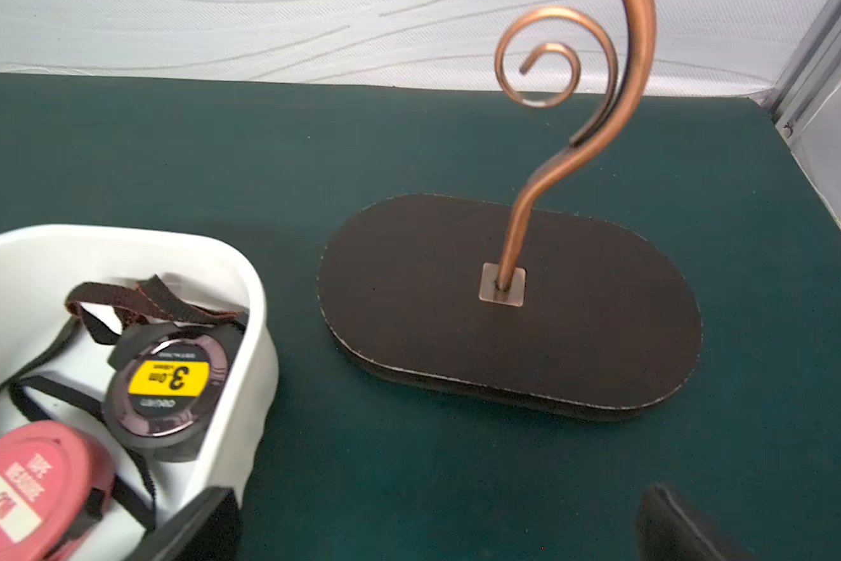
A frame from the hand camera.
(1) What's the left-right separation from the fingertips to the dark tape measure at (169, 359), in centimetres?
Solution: 13.3 centimetres to the left
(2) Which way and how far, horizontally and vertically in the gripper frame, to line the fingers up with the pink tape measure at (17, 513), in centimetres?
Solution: 17.8 centimetres to the left; 7.7 centimetres down
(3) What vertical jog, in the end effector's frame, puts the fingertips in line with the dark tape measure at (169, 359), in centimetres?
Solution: 4.3 centimetres down
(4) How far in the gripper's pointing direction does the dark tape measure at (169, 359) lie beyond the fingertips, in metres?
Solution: 0.110 metres
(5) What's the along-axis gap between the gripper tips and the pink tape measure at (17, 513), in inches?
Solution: 2.2 inches
